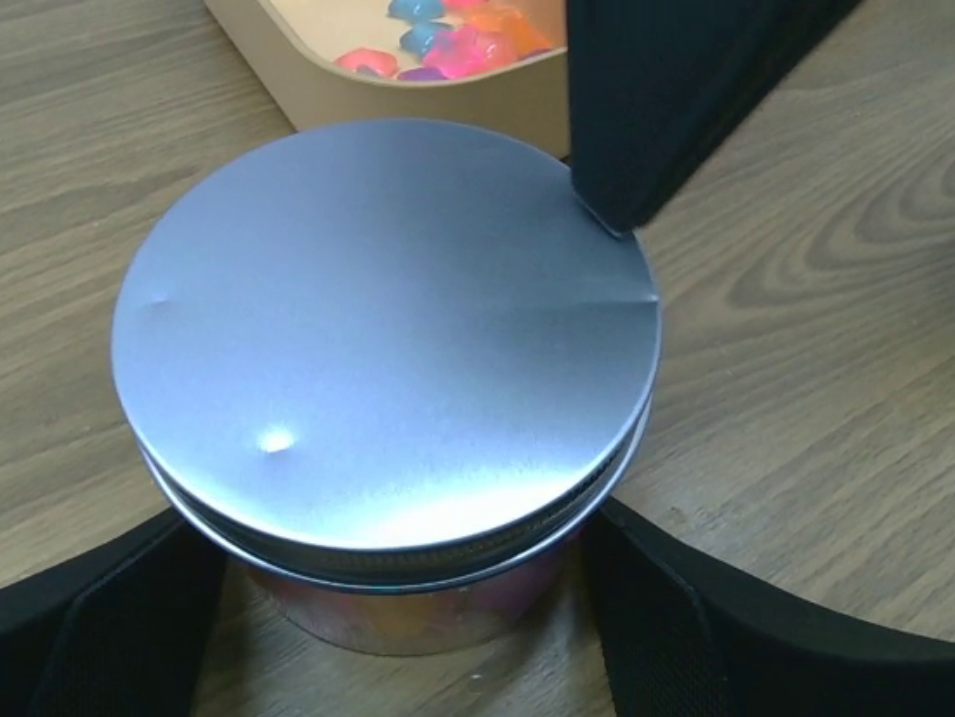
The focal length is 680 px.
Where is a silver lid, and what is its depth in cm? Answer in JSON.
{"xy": [386, 342], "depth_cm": 9.5}
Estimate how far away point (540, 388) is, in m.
0.09
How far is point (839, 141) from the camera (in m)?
0.22
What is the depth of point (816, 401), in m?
0.17
